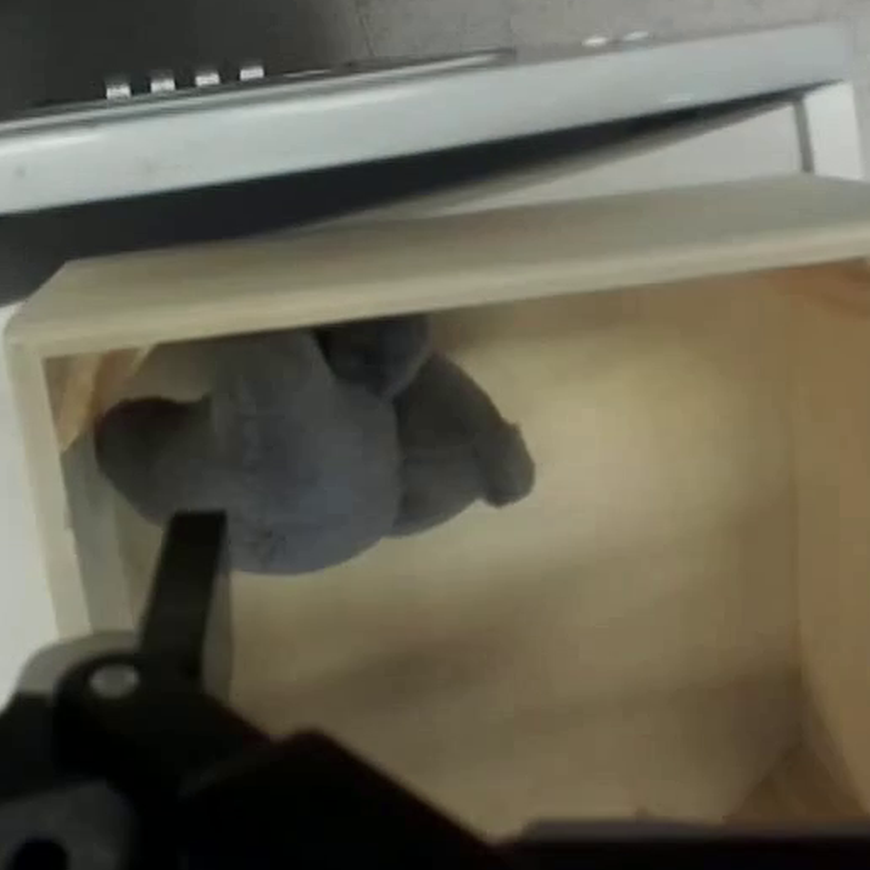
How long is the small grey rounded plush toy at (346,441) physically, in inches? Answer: In the real world, the longest dimension of the small grey rounded plush toy at (346,441) is about 2.2 in.
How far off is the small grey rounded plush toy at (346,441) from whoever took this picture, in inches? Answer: Relative to the camera, the small grey rounded plush toy at (346,441) sits at a depth of 6.9 in.
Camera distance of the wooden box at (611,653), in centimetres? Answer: The range from the camera to the wooden box at (611,653) is 23.7 cm.
